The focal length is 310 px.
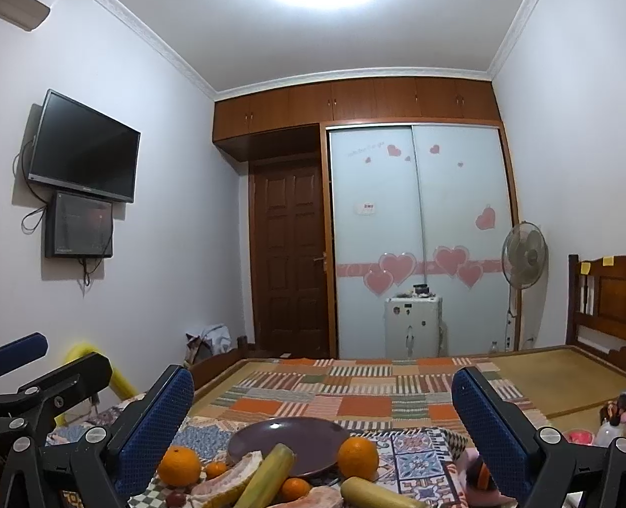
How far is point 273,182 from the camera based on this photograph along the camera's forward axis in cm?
313.0

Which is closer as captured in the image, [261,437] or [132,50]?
[261,437]

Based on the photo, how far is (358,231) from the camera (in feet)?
7.713

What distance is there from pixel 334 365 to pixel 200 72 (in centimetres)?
248.3

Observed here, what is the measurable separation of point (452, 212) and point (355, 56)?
1480 mm

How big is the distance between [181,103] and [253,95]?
0.717 metres

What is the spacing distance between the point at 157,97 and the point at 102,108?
1.875 feet

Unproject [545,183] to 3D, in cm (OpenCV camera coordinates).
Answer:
(149.7, -50.3, 155.6)

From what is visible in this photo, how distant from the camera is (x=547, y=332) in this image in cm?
156.8

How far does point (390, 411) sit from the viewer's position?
0.884m

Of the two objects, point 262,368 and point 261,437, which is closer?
point 261,437

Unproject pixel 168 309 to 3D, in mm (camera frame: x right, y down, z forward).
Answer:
(-972, 354, 1898)

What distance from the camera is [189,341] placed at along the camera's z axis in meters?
2.060

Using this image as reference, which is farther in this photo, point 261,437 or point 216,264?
point 216,264

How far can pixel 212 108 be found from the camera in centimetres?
259.4

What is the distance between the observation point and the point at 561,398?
720mm

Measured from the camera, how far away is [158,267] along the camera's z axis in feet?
6.024

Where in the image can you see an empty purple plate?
[290, 444]
